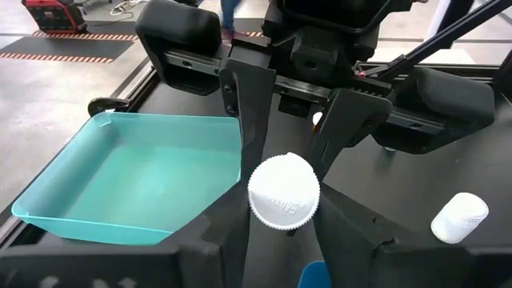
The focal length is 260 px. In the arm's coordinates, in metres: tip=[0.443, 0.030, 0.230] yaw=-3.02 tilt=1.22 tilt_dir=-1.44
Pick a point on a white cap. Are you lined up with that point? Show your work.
White cap: at (285, 192)
Spot straight below the gripper: (282, 191)
Gap right in the image ≈ 0.001 m
Gap up in the image ≈ -0.012 m
Image right, in the arm's axes = (cos(yaw), sin(yaw)) = (cos(-3.02), sin(-3.02)) = (-0.993, -0.121)
Image up, in the arm's axes = (-sin(yaw), cos(yaw)) = (0.121, -0.993)
Move = gap right × image right + gap up × image up = 0.001 × (-0.993, -0.121) + (-0.012) × (0.121, -0.993) = (-0.002, 0.012) m
Target = tip + move = (0.443, 0.030) + (-0.002, 0.012) = (0.441, 0.042) m
Distance to move = √((-0.002)² + 0.012²) = 0.012 m
Lined up (within 0.02 m)? 0.012 < 0.02, so yes
